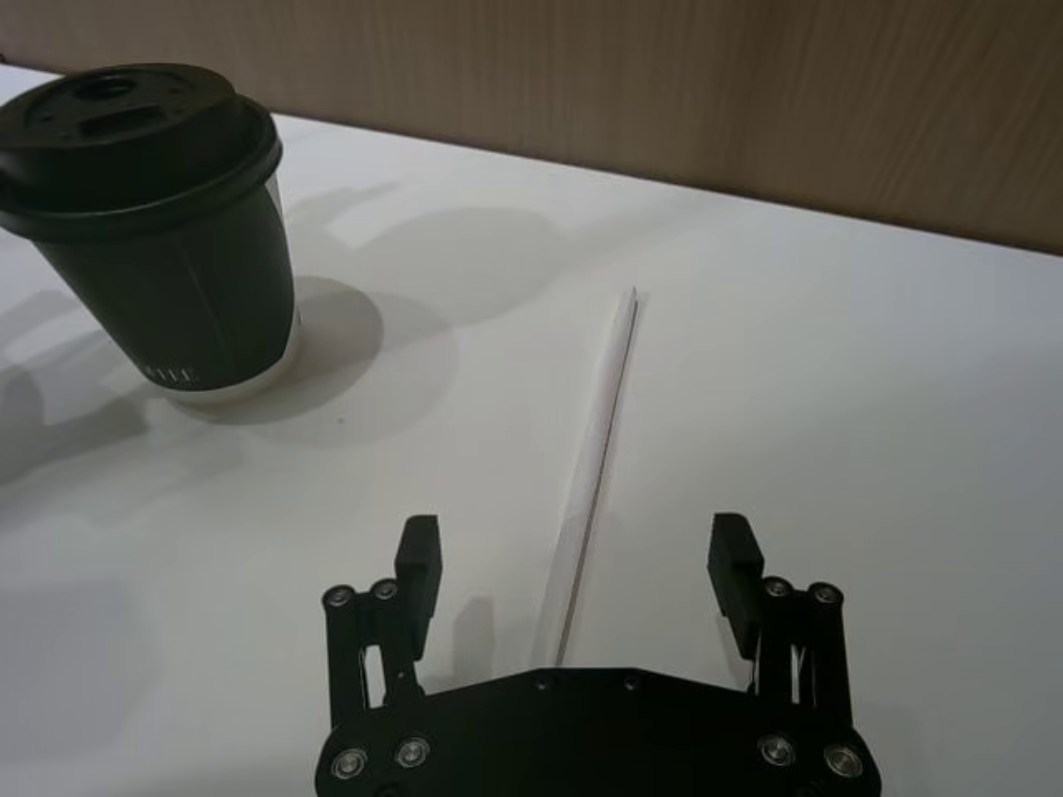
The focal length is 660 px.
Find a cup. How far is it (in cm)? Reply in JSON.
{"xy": [138, 166], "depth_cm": 18.3}
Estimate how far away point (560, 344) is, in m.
0.287
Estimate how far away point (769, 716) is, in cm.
10.3
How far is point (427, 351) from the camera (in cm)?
28.1
